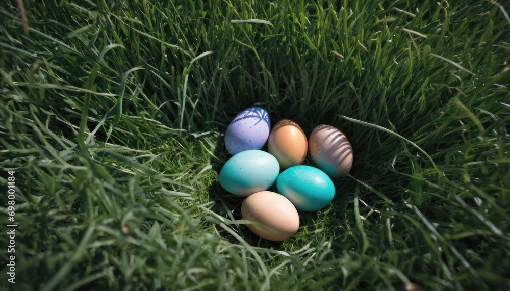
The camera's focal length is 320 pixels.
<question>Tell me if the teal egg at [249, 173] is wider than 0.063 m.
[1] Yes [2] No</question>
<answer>[2]</answer>
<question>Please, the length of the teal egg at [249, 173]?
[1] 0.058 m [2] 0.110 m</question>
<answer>[1]</answer>
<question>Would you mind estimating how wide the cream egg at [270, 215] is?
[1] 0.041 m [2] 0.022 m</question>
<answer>[1]</answer>
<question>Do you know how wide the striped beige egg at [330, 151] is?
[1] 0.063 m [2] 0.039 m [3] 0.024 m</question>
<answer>[2]</answer>
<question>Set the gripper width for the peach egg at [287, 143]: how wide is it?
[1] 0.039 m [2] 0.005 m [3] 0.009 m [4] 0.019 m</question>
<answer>[1]</answer>
